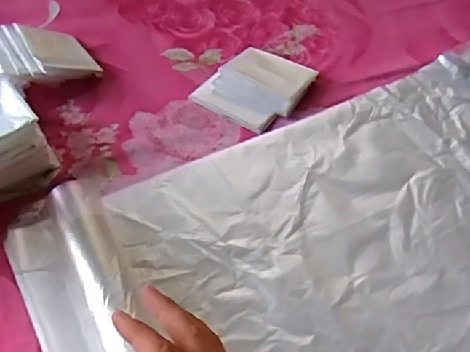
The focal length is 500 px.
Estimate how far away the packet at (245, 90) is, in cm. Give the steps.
Opposite edges: (189, 98), (317, 72)
Actual size ≈ 13.4 cm
Apparent size = sqrt((317 - 189)^2 + (98 - 72)^2) = 131 px
Distance = focal length * actual size / apparent size = 500 * 13.4 / 131 = 51.1 cm
